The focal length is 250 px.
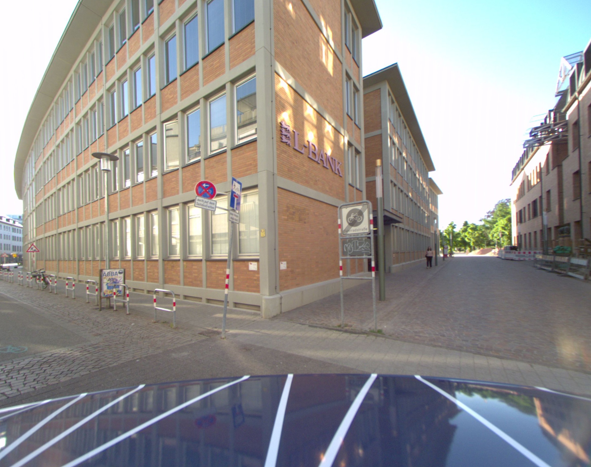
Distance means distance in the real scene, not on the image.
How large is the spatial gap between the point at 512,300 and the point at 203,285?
9875 millimetres

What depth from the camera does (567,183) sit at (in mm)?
21180

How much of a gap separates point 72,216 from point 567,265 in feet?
94.4

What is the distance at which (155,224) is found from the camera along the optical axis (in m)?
9.71

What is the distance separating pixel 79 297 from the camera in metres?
10.5

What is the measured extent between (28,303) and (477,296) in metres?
16.9

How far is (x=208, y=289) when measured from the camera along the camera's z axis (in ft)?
24.8

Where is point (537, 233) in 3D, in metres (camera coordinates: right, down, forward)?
(29.53, 0.09, 30.86)

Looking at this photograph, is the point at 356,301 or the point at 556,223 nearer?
the point at 356,301

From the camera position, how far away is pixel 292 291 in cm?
721

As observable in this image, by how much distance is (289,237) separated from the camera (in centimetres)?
724

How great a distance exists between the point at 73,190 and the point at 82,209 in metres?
2.89

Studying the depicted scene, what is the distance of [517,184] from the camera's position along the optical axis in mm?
40942

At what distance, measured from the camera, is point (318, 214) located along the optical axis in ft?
28.8

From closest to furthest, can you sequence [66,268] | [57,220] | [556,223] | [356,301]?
[356,301]
[66,268]
[57,220]
[556,223]

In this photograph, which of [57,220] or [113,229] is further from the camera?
[57,220]

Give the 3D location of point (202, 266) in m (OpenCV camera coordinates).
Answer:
(-2.96, 1.06, 7.71)

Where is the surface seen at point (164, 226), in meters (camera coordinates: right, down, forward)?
(-4.91, -0.26, 9.19)

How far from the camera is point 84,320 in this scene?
6690mm

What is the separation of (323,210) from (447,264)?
22.6 meters

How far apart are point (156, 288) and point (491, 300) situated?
1178 cm

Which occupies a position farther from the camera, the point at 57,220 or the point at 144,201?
the point at 57,220

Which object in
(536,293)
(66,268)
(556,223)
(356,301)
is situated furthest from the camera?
(556,223)
